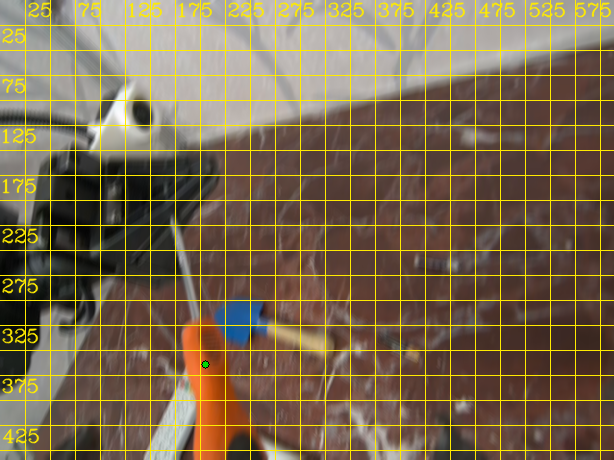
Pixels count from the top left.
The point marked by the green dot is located 5.7 cm from the end effector's fingertips.
